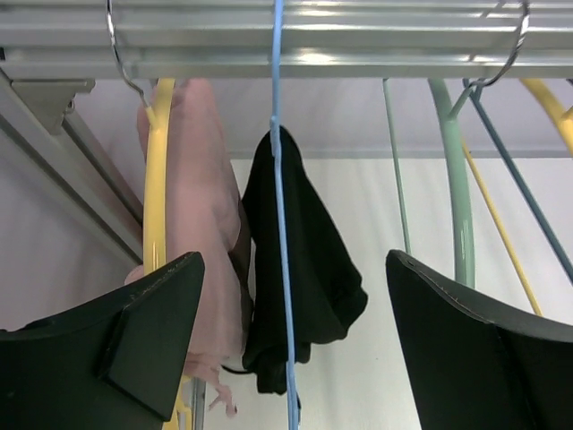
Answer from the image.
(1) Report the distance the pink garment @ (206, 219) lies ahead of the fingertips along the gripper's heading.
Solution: The pink garment is 10.8 centimeters ahead.
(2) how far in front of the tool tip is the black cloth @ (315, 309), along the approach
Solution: Around 7.9 centimeters to go.
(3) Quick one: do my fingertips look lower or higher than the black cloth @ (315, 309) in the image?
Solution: In the image, the fingertips appear higher than the black cloth @ (315, 309).
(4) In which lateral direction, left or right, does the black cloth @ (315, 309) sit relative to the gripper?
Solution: Should be right.
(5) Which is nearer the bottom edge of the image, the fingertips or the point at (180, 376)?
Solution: The point at (180, 376) is nearer the bottom of the image than the fingertips.
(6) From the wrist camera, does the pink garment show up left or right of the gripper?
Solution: Left!
